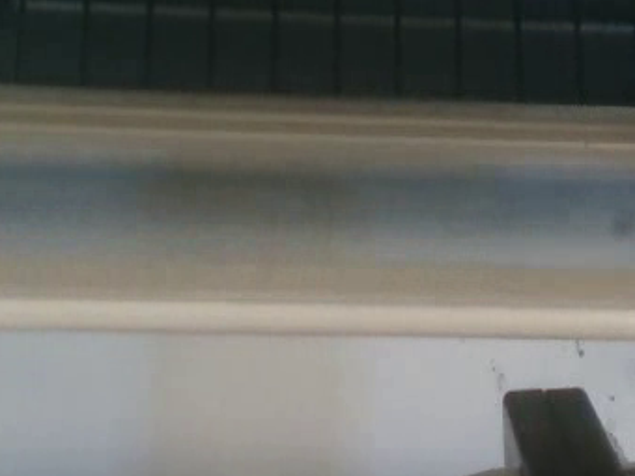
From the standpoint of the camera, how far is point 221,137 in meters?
0.442

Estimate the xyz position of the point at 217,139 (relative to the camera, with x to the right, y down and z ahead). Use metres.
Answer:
(-0.039, -0.039, 0.442)

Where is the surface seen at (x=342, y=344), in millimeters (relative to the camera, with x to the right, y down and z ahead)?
(10, 41, 431)

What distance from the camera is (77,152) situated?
0.444 metres

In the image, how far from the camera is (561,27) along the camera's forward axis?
0.465 metres

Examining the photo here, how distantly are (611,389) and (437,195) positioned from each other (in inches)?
4.01

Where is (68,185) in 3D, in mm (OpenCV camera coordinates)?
(-97, -20, 446)

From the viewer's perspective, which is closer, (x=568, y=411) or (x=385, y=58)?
(x=568, y=411)

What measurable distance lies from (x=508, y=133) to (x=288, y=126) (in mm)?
88

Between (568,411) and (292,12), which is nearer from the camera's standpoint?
(568,411)

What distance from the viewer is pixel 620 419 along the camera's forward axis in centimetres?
42.6

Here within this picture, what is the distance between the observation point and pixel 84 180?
447 millimetres

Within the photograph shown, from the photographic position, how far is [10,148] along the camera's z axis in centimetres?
44.2

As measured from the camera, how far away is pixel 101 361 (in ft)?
1.393

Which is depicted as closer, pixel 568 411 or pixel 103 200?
pixel 568 411

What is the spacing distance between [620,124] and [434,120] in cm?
7.6

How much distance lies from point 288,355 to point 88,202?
0.324 ft

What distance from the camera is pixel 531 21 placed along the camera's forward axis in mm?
465

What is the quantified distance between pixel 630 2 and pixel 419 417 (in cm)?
19.5

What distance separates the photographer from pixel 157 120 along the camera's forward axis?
0.437 meters

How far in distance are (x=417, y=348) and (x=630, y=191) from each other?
0.364ft
